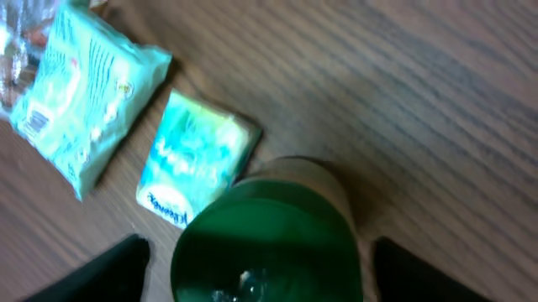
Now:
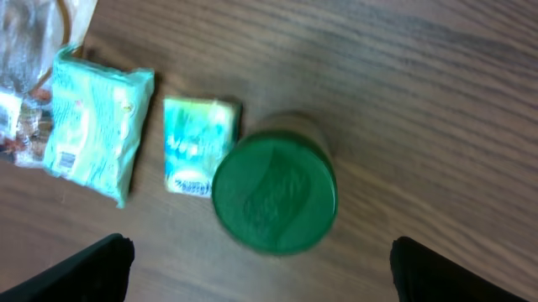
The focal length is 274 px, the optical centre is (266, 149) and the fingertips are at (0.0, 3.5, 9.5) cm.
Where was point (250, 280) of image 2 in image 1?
out of view
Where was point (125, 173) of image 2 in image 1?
[96, 162]
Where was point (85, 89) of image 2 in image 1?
[84, 48]
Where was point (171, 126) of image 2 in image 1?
[167, 127]
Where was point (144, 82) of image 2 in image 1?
[156, 64]
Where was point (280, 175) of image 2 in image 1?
[283, 262]
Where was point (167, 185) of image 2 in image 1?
[137, 196]
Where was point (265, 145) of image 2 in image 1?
[276, 210]
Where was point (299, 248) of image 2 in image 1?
out of view
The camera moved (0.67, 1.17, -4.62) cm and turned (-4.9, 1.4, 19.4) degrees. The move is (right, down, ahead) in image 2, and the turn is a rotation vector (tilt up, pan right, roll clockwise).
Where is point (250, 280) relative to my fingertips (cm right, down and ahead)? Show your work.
Same point in image 1: out of view, so can't triangulate
Depth ≈ 25.6 cm
Right of the camera ≈ -1.5 cm
Down from the camera ≈ 12.4 cm
From the fingertips = (right, down, depth) - fingertips = (-1.5, 12.4, 25.6) - (0.0, 3.5, 9.5) = (-1.5, 8.9, 16.1) cm
Between the fingers? no
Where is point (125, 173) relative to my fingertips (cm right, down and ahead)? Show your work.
Same point in image 1: (96, 162)
Lens distortion: small
With the camera's turn undone = (96, 162) rotated by (4.9, -1.4, -19.4) degrees = (99, 196)
Disparity in x = 99 - 125 = -26 px
Pixels from centre = 99 - 266 = -167 px
Depth = (focal length * move right - pixels from centre * move ahead) / disparity = (274 * 0.67 - (-167) * (-4.62)) / (-26) = (183.58 - 771.54) / (-26) = -587.96 / (-26) = 22.6 cm
Right of the camera = (x - centre x) * depth / focal length = (125 - 266) * 22.6 / 274 = -11.6 cm
Down from the camera = (y - centre y) * depth / focal length = (173 - 149) * 22.6 / 274 = 2.0 cm
From the fingertips = (right, down, depth) - fingertips = (-11.6, 2.0, 22.6) - (0.0, 3.5, 9.5) = (-11.6, -1.5, 13.1) cm
Between the fingers? no
